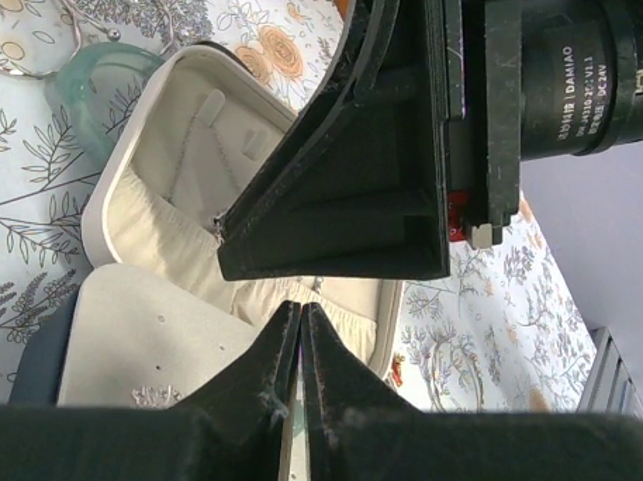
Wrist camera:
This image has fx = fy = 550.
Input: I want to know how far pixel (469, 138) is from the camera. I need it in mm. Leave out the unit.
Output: 173
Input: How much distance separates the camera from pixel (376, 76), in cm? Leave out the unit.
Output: 15.5
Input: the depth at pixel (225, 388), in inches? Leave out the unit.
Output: 3.5
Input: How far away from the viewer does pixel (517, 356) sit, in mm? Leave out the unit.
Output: 465
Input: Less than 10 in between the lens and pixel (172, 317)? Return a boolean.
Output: true
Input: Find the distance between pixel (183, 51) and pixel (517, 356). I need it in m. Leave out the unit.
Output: 0.373
